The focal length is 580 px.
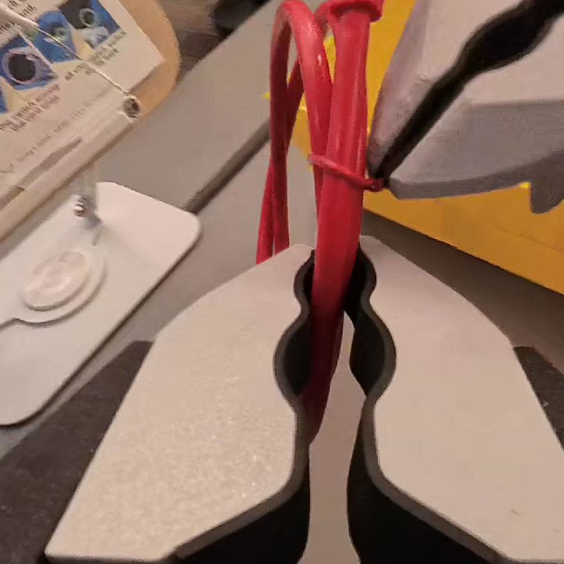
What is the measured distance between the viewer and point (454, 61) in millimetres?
108

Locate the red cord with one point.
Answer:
(341, 180)

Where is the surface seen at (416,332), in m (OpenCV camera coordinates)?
(0.024, 0.009, 0.096)

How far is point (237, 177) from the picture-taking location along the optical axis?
553 millimetres

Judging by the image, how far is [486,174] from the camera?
106 millimetres

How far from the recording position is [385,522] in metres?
0.069

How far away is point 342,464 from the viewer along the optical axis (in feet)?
1.161

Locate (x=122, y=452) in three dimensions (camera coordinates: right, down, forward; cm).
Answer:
(-2.0, 2.2, 7.8)

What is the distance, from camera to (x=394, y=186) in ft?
0.367

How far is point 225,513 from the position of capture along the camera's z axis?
0.226 feet

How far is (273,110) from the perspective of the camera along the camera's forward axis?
16.6 cm
